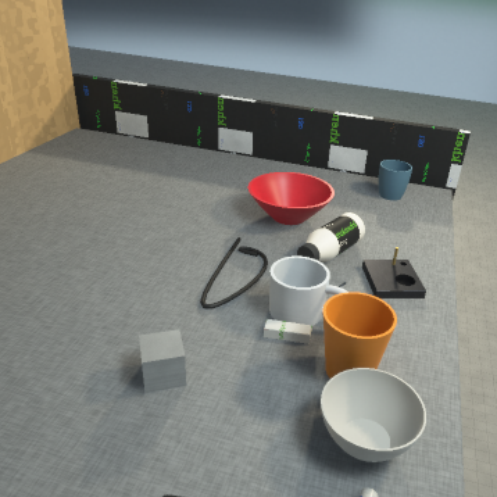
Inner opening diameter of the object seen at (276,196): 131 mm
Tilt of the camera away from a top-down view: 59°
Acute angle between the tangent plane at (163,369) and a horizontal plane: 90°
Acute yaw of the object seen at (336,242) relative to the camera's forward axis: 41°
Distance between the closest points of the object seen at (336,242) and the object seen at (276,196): 29 mm
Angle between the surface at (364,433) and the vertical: 90°
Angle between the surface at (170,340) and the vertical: 90°
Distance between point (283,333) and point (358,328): 87 mm
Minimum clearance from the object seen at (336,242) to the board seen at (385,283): 32 mm
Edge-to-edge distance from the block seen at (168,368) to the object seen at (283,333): 96 mm
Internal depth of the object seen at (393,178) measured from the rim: 56 mm
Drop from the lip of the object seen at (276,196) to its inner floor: 47 mm
